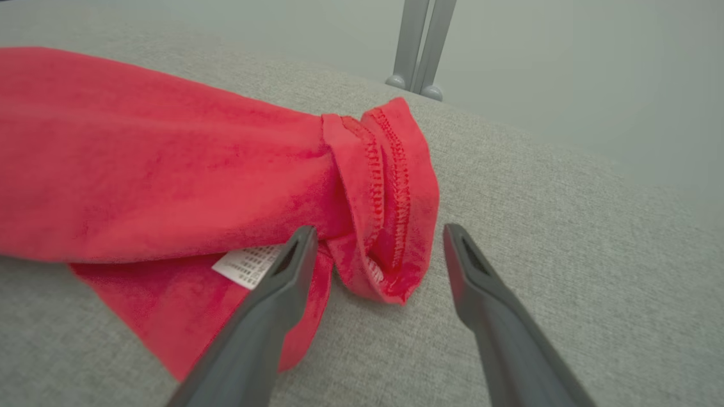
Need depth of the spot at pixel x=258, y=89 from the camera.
Approx. 24.3 centimetres.

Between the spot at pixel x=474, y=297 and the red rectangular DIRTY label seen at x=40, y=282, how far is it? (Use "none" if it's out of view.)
none

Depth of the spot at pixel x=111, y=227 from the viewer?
Approx. 11.6 centimetres.

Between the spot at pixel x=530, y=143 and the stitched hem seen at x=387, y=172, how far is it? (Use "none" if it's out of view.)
Approx. 19.0 centimetres.

